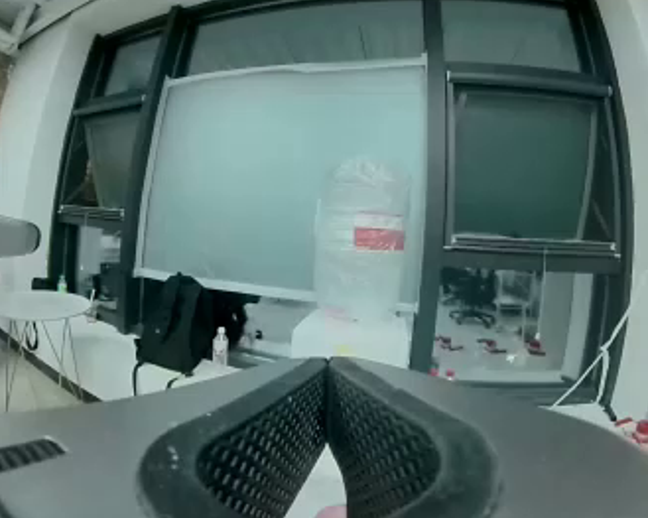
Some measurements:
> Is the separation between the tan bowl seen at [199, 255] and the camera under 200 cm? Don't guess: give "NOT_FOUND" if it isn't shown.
NOT_FOUND
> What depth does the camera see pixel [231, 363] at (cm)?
Roughly 148 cm.
